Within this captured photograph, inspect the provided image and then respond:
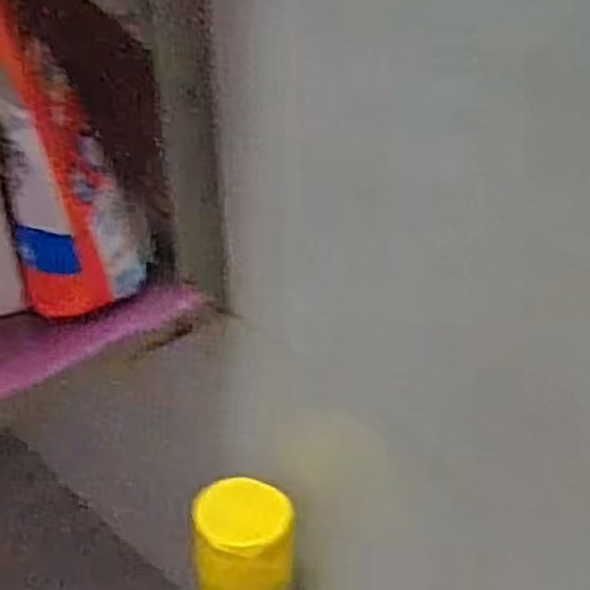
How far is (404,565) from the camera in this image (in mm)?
625

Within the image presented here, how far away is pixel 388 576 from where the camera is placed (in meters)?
0.628

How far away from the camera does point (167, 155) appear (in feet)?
1.507

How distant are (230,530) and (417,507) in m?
0.170

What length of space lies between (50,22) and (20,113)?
0.142 ft

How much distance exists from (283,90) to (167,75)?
0.062m

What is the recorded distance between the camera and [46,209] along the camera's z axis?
409 mm

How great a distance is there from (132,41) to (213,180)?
0.098m

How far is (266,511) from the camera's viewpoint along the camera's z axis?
526 millimetres

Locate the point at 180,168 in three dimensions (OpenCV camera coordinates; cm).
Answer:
(-6.4, -6.9, 47.1)

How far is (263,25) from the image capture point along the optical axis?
419 millimetres

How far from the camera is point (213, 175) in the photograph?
49.1 cm

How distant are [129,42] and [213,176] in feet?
0.316

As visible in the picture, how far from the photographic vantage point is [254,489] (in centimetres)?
53.3

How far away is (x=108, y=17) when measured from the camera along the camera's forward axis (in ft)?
1.336

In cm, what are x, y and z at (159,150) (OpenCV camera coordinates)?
(-7.3, -7.6, 45.5)

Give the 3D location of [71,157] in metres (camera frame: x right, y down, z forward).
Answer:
(-0.111, -0.067, 0.416)
